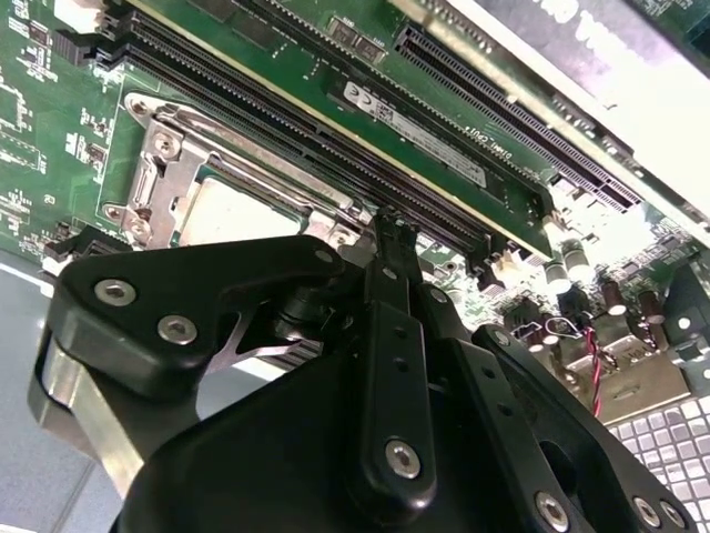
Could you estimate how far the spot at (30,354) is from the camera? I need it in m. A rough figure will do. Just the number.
0.19
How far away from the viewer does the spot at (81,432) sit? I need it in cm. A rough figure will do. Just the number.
8
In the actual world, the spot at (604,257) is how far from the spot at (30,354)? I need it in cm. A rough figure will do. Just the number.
24
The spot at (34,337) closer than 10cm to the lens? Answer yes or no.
No
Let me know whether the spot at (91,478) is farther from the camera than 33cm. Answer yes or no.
No
